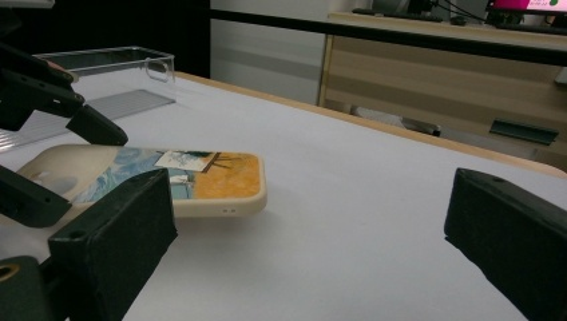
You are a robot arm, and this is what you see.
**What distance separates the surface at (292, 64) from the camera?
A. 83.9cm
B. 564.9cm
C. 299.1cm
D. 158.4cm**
D

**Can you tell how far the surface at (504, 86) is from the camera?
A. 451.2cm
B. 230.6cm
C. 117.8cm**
C

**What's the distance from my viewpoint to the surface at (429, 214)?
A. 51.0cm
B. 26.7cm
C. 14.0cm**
B

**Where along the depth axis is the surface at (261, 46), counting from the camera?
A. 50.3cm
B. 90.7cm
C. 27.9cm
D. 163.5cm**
D

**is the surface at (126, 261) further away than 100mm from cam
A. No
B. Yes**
A

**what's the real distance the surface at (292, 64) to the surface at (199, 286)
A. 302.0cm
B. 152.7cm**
B

